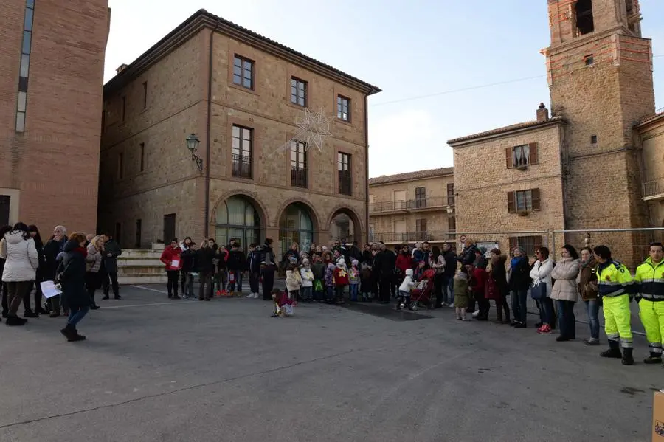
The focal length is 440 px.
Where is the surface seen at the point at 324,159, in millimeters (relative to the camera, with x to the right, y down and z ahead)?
(-365, -3186, 22859)

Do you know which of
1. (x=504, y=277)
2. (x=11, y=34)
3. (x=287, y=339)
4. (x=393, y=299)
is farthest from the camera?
(x=11, y=34)

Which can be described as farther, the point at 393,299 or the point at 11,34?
the point at 11,34

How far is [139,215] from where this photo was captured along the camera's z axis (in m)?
21.5

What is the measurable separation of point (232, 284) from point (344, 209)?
446 inches

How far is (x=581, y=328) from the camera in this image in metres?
9.07

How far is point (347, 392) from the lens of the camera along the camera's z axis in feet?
14.9

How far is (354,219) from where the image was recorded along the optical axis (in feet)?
80.7

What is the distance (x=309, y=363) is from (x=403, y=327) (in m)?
3.48

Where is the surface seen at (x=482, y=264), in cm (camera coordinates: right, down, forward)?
(353, 102, 1027)

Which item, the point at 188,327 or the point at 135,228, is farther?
the point at 135,228

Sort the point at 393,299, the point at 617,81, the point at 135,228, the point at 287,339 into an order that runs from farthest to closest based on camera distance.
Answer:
the point at 617,81 → the point at 135,228 → the point at 393,299 → the point at 287,339

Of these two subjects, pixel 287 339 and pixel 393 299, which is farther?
pixel 393 299

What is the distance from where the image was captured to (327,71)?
2325cm

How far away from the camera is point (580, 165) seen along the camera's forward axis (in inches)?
1112

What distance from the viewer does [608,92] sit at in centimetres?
2756

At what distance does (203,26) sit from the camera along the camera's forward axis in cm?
1841

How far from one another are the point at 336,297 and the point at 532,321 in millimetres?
5205

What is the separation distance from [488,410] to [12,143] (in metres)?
18.4

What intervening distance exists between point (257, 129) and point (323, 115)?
14.3 ft

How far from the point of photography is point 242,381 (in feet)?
15.8

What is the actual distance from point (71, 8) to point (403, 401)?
66.8 ft

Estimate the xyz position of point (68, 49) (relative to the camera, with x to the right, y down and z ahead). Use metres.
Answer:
(-10.52, -6.85, 17.58)
